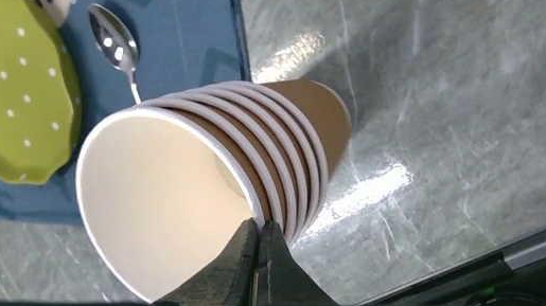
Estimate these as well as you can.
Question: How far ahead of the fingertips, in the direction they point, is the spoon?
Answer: 203 millimeters forward.

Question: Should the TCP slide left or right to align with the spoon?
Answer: Pretty sure it's left.

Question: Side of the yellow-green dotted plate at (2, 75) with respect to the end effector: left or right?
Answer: I'd say left.

